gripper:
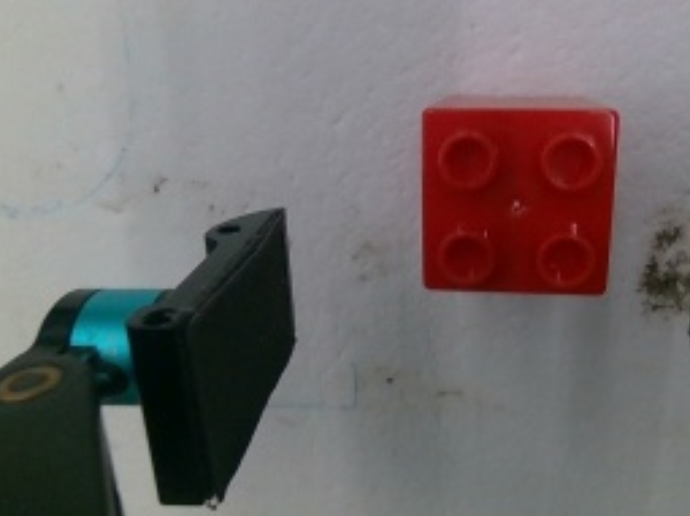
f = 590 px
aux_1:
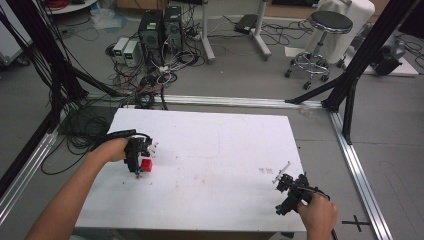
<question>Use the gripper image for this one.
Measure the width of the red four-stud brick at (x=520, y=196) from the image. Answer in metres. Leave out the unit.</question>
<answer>0.029</answer>
